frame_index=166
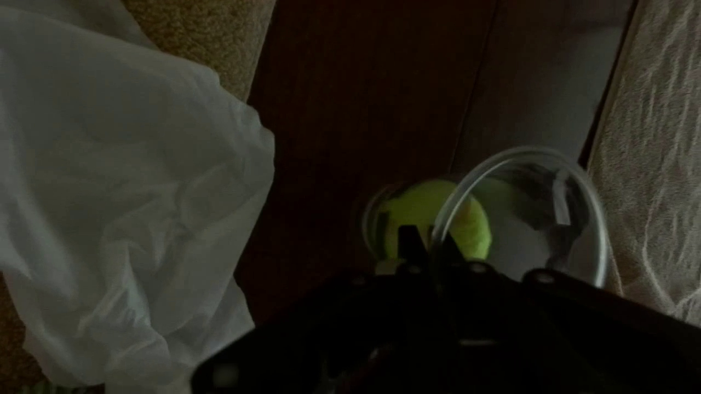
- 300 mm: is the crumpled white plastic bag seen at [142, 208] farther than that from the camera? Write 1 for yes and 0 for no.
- 0
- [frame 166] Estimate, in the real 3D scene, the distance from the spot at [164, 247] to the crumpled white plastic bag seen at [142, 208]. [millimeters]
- around 17 mm
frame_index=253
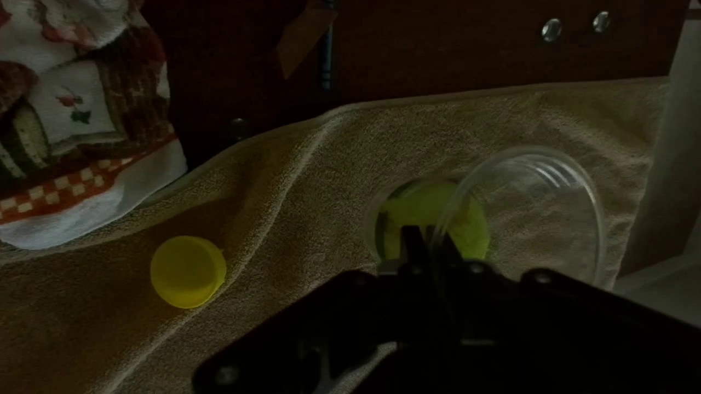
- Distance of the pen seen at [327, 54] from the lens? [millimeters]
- around 334 mm
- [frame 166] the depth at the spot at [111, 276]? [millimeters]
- around 142 mm
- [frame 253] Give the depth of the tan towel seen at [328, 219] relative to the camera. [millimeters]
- around 406 mm
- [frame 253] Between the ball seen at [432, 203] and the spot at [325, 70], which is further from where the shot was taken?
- the spot at [325, 70]
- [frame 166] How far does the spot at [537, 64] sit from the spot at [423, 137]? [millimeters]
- around 138 mm
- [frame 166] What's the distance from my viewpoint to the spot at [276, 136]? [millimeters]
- around 219 mm
